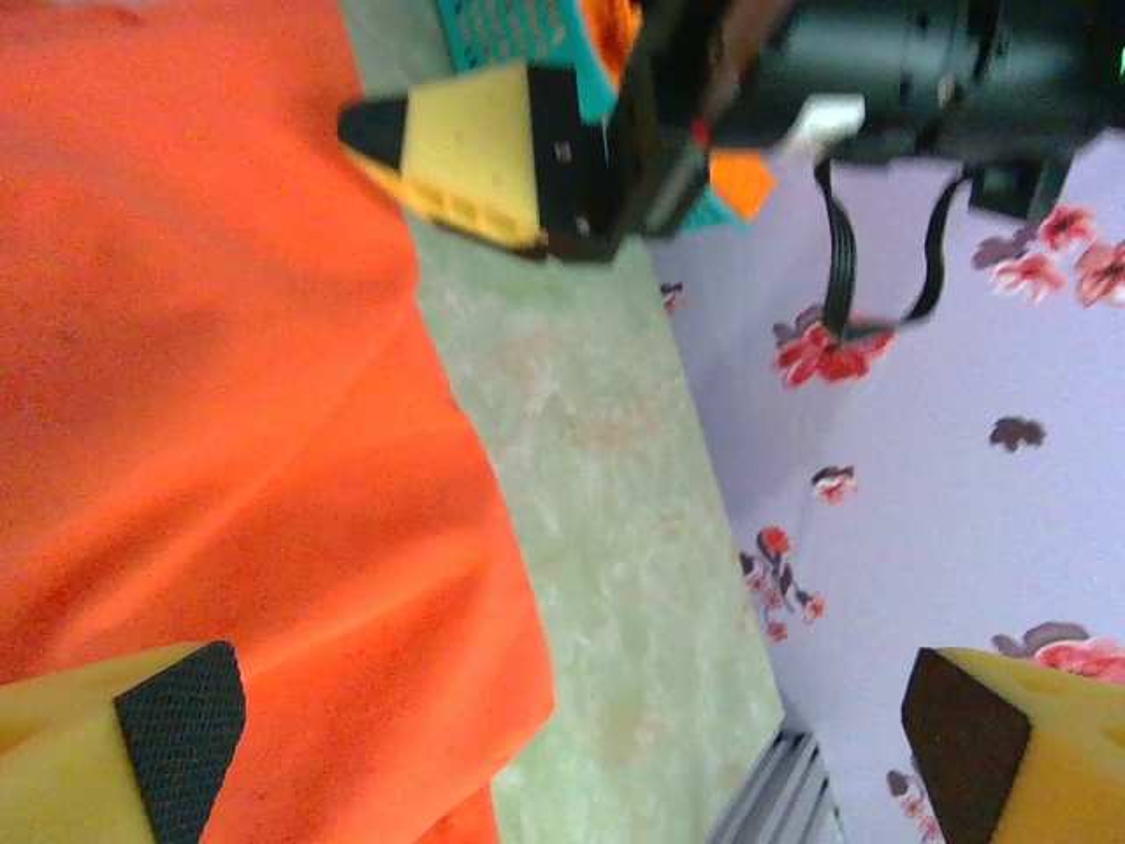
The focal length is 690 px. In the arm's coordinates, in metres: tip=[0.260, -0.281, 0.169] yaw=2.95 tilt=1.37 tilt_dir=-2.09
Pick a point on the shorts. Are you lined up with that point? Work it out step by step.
Shorts: pixel (213, 440)
Where the gripper would land, going straight down: (23, 765)
Error right in the picture: about -0.014 m (measured in the arm's xy plane; from this camera angle, the point appears right of the landing spot)
Error up in the picture: about 0.065 m
Picture right, in the arm's axes = (cos(yaw), sin(yaw)) = (cos(2.95), sin(2.95)) = (-0.982, 0.190)
Picture up, in the arm's axes = (-sin(yaw), cos(yaw)) = (-0.190, -0.982)
Move = error right * picture right + error up * picture up = -0.014 * (-0.982, 0.190) + 0.065 * (-0.190, -0.982) = (0.001, -0.066) m
Goal = tip + move = (0.260, -0.281) + (0.001, -0.066) = (0.261, -0.347) m
Length of the move = sqrt(0.001^2 + (-0.066)^2) = 0.066 m
Lined up (within 0.02 m)? 0.066 >= 0.02, so no
